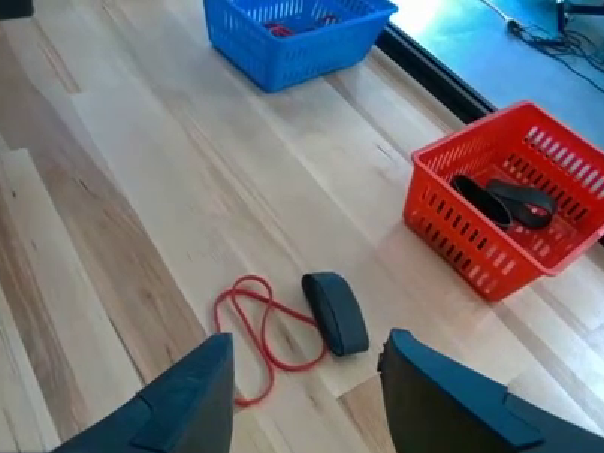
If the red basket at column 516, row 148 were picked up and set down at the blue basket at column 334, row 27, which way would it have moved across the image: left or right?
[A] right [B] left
B
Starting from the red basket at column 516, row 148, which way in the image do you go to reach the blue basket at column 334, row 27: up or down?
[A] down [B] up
B
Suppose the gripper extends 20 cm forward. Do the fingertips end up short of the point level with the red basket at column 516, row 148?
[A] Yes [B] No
A
